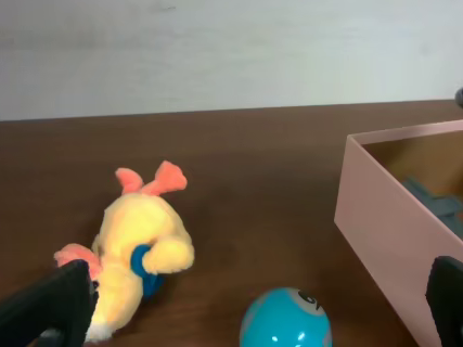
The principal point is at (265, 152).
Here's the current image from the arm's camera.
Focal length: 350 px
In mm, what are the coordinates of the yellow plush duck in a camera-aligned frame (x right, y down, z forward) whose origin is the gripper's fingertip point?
(-93, 37, 172)
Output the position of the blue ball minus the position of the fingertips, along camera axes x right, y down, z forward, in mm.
(14, 65, 112)
